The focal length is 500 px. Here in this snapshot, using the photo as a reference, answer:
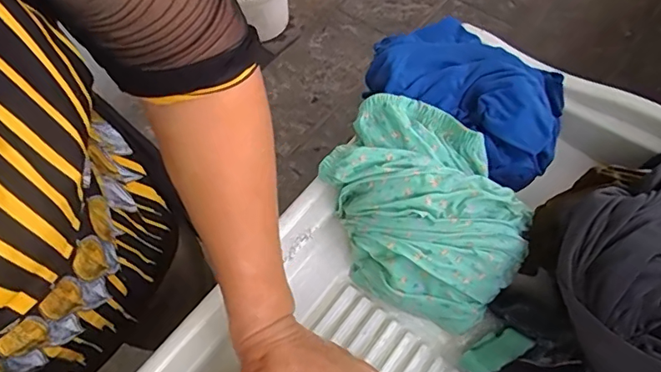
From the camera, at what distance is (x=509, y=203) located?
43.0 cm

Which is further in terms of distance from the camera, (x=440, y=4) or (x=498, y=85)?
(x=440, y=4)

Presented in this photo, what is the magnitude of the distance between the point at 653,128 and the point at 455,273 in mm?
272

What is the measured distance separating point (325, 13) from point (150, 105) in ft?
5.35

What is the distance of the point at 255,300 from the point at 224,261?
0.123ft

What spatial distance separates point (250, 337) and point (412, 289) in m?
0.15

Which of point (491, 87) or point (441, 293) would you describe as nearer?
point (441, 293)

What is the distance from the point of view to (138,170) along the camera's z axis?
55.6 cm

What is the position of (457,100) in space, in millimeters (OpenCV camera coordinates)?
(130, -87, 511)

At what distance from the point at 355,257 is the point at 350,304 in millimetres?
46

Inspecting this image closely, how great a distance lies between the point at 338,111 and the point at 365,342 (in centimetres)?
113.8

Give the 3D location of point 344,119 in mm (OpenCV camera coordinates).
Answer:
(42, -202, 1530)

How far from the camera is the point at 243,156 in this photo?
36.1 cm

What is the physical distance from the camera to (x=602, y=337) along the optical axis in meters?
0.38

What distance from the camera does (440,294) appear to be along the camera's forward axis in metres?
0.44

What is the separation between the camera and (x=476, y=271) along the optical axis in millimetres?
434

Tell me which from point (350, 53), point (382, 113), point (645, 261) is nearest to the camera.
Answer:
point (645, 261)

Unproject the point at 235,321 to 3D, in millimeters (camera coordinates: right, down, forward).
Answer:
(-72, 103, 379)

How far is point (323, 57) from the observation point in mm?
1652

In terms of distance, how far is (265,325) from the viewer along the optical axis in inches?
15.04

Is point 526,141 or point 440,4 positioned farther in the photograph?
point 440,4

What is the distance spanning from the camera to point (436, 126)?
0.49 m

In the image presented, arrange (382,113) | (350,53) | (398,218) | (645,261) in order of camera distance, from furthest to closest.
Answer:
(350,53)
(382,113)
(398,218)
(645,261)
